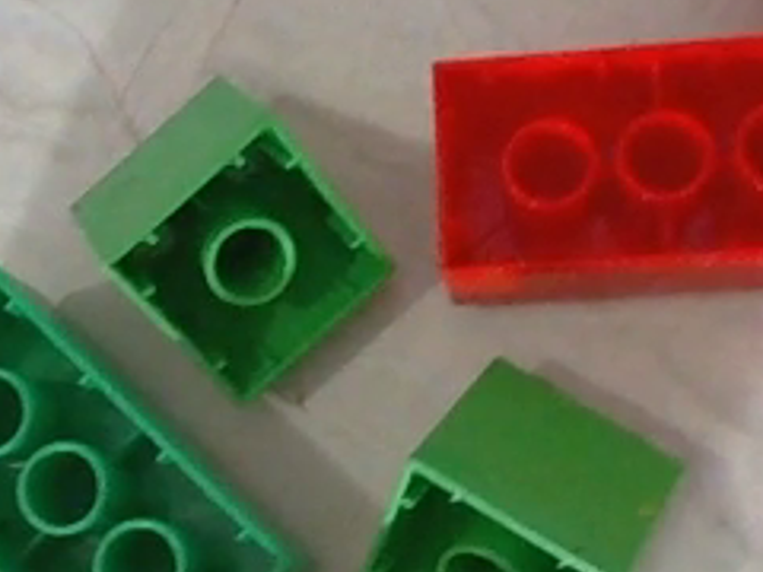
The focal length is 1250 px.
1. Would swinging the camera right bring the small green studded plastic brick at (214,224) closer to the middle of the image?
no
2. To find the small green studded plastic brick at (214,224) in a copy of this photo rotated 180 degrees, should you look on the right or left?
right
